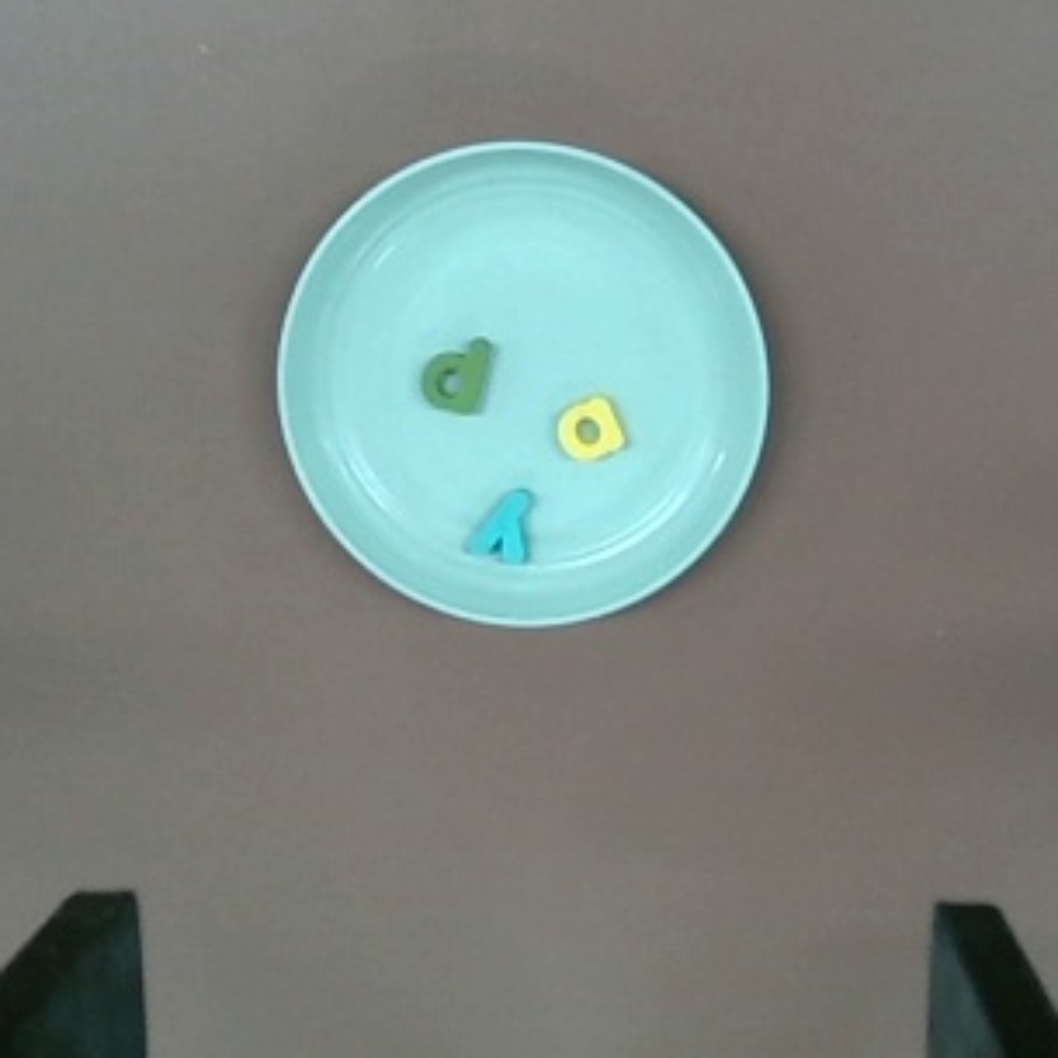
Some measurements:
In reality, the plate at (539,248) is 0.199 meters wide.
